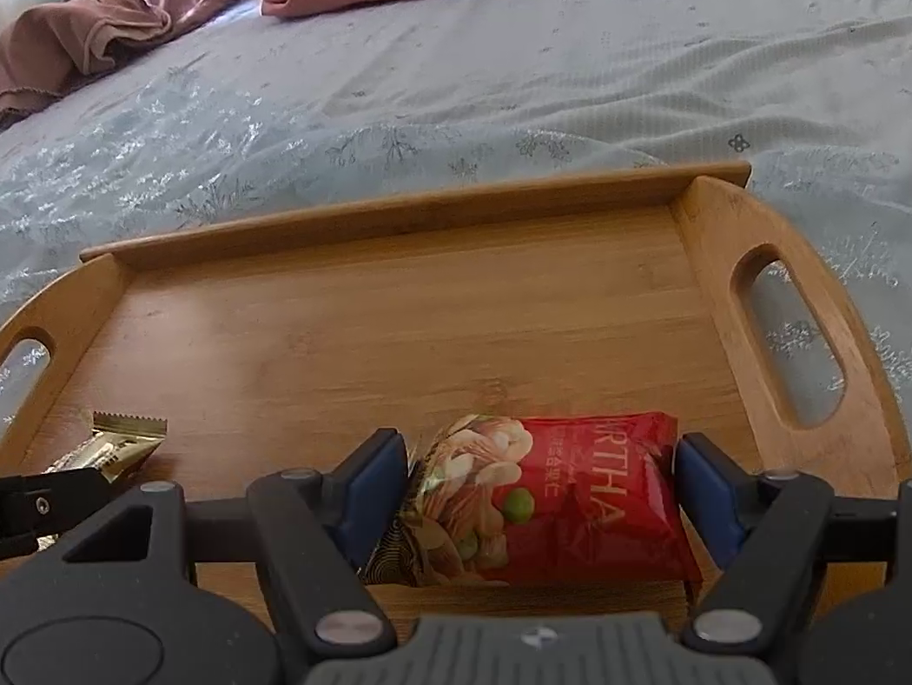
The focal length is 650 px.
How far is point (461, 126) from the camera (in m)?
0.357
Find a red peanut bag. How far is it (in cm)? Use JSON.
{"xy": [507, 498], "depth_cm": 12.4}
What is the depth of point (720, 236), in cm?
26.2
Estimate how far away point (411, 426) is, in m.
0.213
